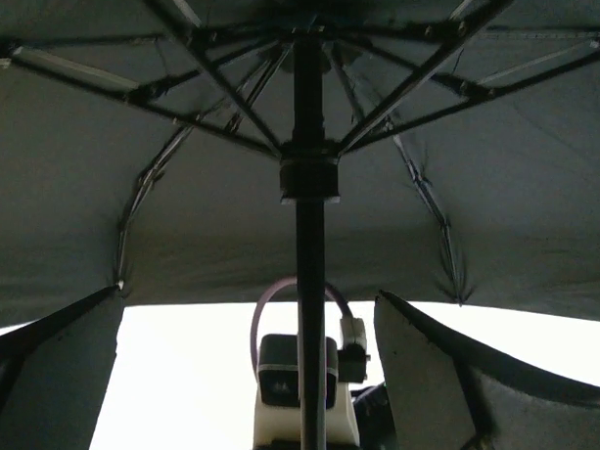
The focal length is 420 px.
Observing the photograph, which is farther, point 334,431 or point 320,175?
point 334,431

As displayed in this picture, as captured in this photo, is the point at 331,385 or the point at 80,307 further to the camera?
the point at 331,385

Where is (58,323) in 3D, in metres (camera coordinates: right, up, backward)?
(-0.062, -0.025, -0.102)

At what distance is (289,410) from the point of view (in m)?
0.244

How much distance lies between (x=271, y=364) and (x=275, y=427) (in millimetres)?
53

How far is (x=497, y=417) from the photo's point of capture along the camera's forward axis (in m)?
0.073

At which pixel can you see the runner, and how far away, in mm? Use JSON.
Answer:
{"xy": [307, 178], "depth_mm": 152}

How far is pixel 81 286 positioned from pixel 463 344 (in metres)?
0.434

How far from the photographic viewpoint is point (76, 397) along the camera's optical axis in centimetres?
10.8

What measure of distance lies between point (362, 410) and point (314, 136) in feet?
0.711

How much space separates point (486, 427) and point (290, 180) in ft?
0.328

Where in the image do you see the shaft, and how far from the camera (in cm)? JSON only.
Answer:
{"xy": [309, 288], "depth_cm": 15.4}

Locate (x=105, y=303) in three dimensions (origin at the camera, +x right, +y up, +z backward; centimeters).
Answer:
(-6.2, -2.5, -12.8)

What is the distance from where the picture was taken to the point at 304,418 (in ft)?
0.512

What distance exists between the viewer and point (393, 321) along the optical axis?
0.423ft

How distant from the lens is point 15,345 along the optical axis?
8.7cm

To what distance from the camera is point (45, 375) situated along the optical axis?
0.092 meters

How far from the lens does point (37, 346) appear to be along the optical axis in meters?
0.088

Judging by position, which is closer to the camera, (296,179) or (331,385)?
(296,179)
